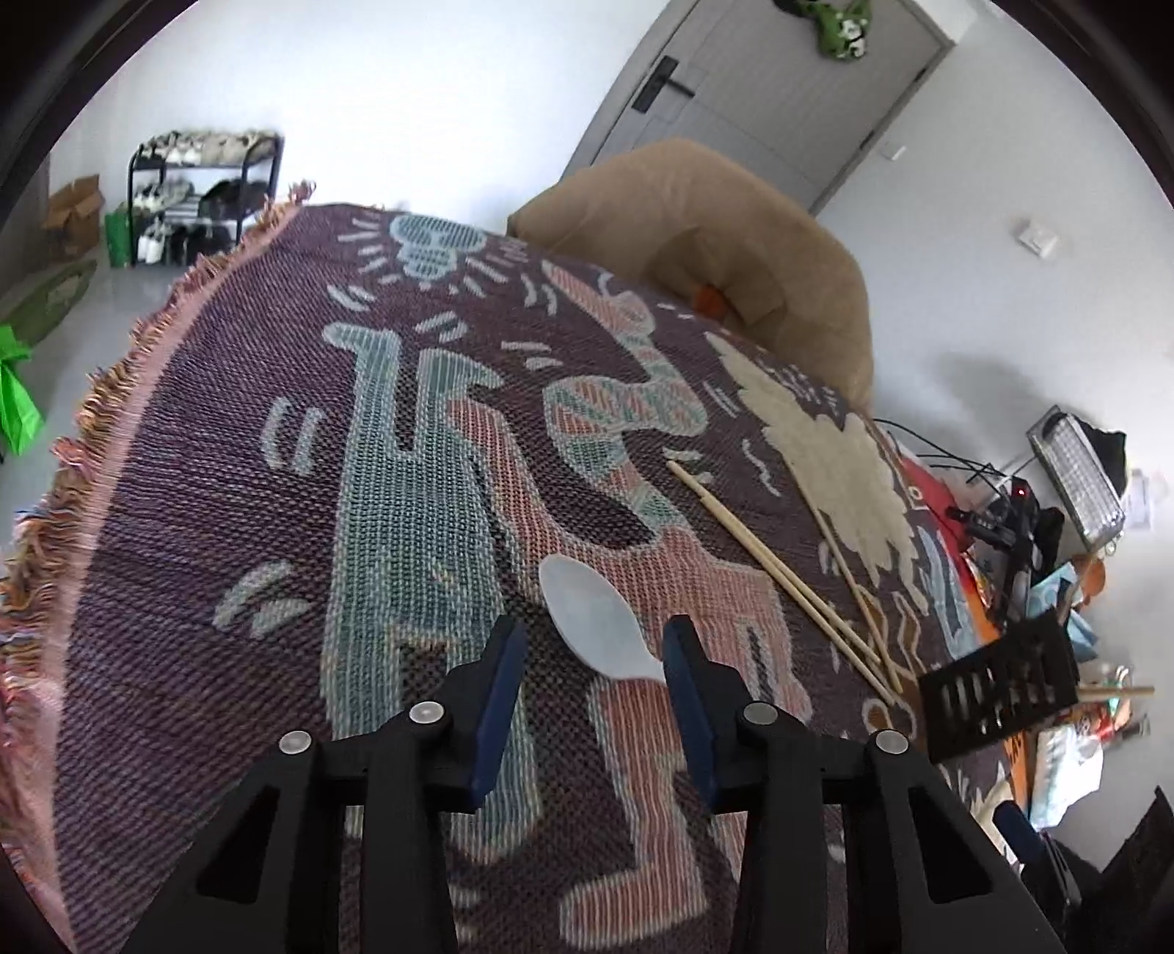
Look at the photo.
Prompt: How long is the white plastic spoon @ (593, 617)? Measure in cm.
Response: Maybe 5.2 cm.

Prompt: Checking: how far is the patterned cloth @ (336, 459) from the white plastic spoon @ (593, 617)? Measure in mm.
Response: Somewhere around 115 mm.

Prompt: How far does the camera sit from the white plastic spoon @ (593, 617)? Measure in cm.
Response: Around 16.1 cm.

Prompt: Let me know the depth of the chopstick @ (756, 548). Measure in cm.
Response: It's roughly 23.6 cm from the lens.

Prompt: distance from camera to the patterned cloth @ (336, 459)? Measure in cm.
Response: Close to 15.5 cm.

